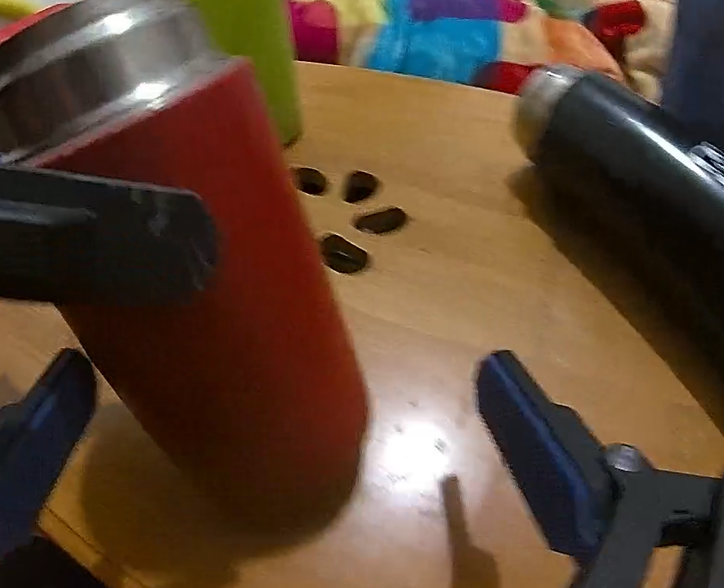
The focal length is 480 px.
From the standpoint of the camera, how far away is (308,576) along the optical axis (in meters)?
0.13

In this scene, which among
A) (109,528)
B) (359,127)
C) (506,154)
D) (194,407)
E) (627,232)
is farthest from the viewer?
(359,127)

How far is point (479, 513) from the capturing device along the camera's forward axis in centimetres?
13.9

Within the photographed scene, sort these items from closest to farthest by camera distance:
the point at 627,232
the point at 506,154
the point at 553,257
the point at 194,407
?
1. the point at 194,407
2. the point at 627,232
3. the point at 553,257
4. the point at 506,154

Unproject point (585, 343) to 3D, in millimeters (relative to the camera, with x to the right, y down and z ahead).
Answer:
(88, 22, 177)

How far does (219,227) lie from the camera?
0.254ft

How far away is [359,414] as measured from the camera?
0.411 ft

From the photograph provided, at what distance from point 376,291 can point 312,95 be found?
172 mm

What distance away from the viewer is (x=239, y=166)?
78mm

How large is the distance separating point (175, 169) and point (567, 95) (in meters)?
0.18

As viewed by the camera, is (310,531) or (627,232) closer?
(310,531)

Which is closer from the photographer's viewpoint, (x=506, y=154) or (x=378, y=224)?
(x=378, y=224)

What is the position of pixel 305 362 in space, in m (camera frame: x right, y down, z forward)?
(-0.012, 0.015, 0.102)

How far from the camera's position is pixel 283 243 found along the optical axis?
0.295ft

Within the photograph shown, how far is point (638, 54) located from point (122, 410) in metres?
0.61

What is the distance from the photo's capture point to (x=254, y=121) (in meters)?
0.08

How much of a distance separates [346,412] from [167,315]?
56mm

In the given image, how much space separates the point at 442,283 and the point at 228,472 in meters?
0.12

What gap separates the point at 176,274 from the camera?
0.07 meters

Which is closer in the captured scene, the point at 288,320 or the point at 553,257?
the point at 288,320

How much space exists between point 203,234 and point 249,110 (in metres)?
0.03

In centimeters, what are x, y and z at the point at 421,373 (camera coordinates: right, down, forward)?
(2.1, 2.8, 17.1)

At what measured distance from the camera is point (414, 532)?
0.14 meters
